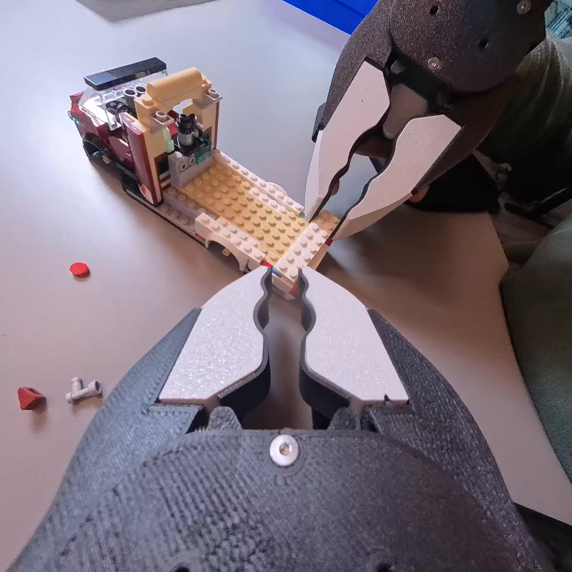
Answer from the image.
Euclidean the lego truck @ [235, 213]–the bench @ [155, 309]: 3.1 inches
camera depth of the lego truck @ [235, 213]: 6.4 inches
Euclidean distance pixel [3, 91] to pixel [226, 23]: 11.6 inches
